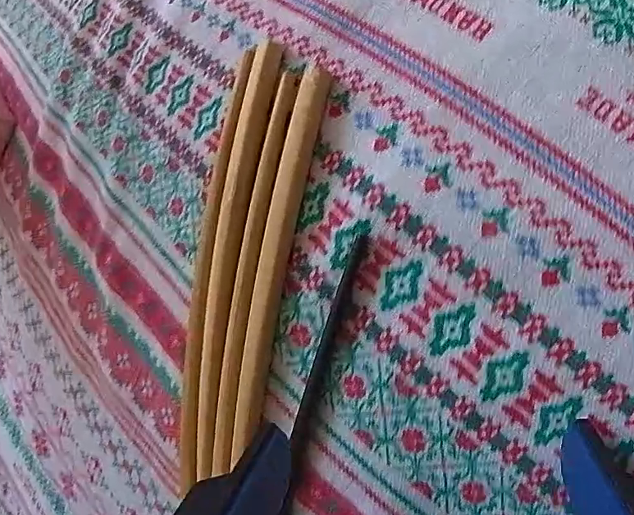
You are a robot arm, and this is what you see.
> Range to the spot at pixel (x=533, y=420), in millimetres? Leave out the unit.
114
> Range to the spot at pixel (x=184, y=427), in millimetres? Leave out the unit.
165
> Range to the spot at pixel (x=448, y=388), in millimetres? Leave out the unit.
125
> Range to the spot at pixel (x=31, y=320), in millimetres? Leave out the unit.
224
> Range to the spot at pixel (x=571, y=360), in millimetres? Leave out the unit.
109
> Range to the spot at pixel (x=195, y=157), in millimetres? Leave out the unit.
166
